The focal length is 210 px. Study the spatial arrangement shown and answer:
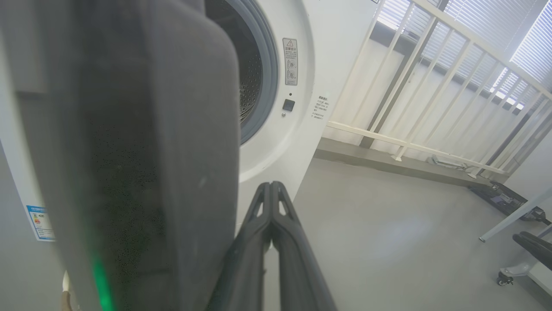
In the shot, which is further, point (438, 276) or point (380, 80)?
point (380, 80)

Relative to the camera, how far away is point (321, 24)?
14.34 inches

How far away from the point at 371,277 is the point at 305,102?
620 mm

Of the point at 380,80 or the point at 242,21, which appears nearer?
the point at 242,21

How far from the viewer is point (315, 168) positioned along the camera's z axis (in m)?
1.271

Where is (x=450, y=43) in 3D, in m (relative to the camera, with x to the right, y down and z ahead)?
(1.091, -0.671, 1.287)

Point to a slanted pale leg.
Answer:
(513, 216)

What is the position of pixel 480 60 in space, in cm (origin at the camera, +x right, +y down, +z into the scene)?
(136.6, -60.4, 136.3)

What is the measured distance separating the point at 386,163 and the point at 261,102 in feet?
4.687

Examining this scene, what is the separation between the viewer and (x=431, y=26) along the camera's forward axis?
46.97 inches

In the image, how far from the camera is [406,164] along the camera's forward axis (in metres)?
1.643

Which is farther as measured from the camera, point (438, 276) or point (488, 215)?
point (488, 215)

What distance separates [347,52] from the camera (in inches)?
15.53

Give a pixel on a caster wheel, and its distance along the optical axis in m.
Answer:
[503,278], 0.864 m

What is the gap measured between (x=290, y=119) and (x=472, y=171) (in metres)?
2.313

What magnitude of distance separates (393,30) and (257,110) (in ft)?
4.023

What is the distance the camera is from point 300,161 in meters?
0.497

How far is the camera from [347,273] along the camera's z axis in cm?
67.4

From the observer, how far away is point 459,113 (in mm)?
1567
